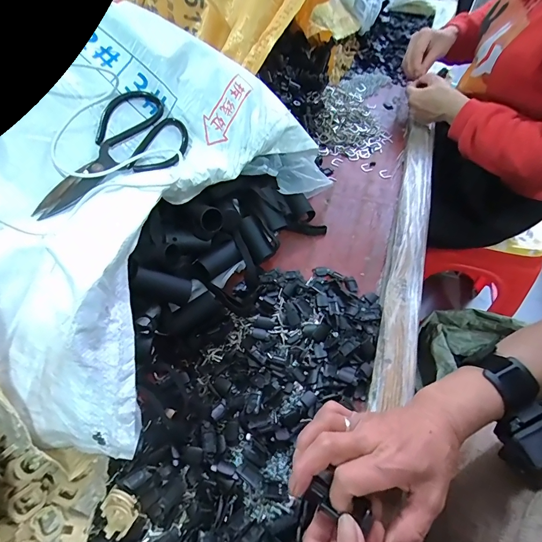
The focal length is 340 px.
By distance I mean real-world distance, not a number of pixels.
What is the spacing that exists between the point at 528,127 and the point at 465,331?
0.520 meters

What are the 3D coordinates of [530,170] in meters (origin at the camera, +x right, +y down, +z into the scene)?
(0.387, -0.149, 0.512)

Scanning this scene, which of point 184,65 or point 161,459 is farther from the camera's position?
point 184,65

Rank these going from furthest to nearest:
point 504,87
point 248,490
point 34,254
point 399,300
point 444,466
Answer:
point 504,87, point 399,300, point 34,254, point 248,490, point 444,466

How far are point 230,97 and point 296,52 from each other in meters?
0.320

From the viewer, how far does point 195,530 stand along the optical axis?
277 mm

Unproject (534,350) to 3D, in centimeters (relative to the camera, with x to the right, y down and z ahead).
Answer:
(23.5, 7.1, 30.6)

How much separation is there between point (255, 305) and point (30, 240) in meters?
0.239

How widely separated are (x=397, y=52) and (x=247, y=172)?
25.58 inches

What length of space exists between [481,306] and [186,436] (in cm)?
126.7

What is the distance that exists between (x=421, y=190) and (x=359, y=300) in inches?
9.41

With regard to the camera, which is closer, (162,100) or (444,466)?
(444,466)

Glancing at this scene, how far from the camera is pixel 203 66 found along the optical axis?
17.76 inches

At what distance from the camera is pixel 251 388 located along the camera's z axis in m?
0.345

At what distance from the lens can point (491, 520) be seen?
0.947 ft

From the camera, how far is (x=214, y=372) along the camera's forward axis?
14.13 inches

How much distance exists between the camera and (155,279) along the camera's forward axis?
36.7 cm

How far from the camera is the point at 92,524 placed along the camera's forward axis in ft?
0.927

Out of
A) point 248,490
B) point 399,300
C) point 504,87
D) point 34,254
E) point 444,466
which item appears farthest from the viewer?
point 504,87

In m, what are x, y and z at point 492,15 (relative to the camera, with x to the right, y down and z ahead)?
(0.395, -0.456, 0.613)

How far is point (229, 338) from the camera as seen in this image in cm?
38.9

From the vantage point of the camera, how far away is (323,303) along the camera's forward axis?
422 mm

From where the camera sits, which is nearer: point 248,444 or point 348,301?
point 248,444
